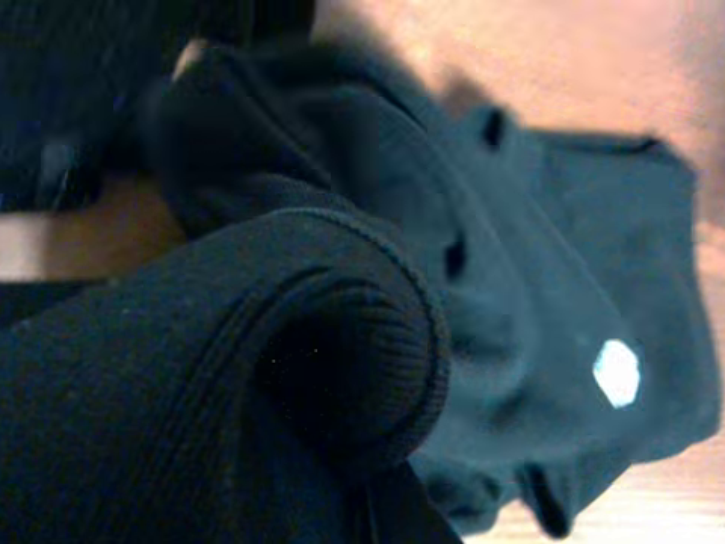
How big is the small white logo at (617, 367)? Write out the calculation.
Physical span ≈ 3.9 cm
Edges: (617, 340), (617, 408)
Apparent span = 408 − 340 = 68 px
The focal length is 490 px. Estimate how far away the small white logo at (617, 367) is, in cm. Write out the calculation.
Distance = focal length × physical span / apparent span = 490 × 3.9 / 68 = 28.1 cm
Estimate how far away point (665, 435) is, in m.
0.293
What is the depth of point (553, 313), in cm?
26.9
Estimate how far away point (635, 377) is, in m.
0.285
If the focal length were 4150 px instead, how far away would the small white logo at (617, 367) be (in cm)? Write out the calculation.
Distance = focal length × physical span / apparent span = 4150 × 3.9 / 68 = 238.0 cm
